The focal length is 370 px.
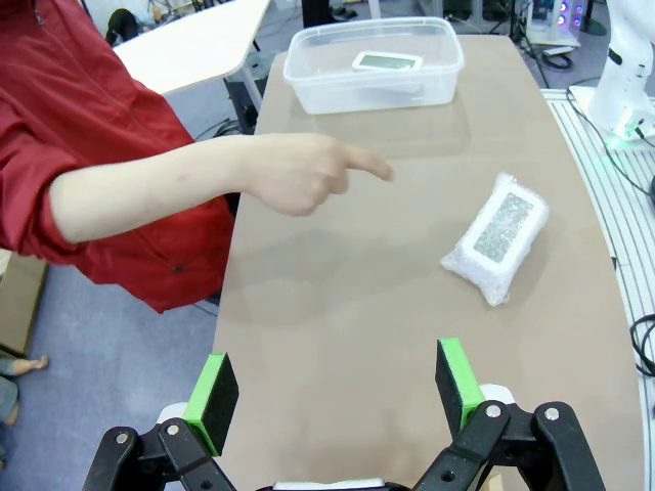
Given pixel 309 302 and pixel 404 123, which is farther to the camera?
pixel 404 123

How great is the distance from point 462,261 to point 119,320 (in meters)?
1.780

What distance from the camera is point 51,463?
133.8 cm

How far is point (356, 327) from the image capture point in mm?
482

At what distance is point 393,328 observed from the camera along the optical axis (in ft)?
1.549

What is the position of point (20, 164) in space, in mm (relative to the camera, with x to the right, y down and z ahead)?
(-375, -107, 327)

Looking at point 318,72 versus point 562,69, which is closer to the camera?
point 318,72

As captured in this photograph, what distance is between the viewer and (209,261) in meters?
0.701

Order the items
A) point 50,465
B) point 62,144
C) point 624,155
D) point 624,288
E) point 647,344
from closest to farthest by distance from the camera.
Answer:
point 62,144 → point 647,344 → point 624,288 → point 624,155 → point 50,465

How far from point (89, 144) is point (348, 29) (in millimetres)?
554

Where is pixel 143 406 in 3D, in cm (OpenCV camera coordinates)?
(-85.6, 70.4, 144.6)

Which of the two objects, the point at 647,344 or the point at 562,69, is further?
the point at 562,69

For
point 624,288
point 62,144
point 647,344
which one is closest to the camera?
point 62,144

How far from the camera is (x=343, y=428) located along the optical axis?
0.421 m

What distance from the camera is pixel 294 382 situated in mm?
461

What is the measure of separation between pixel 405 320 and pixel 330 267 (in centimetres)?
13.4

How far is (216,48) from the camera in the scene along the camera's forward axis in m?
0.973

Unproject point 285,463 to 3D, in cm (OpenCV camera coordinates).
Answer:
(-5.8, 26.4, 41.0)

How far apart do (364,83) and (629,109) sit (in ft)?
2.094

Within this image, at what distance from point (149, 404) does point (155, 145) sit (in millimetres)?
1361

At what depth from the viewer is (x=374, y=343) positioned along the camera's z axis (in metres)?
0.468

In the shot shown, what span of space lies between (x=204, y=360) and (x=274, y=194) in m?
1.342

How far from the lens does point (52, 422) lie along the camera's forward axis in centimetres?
145.6
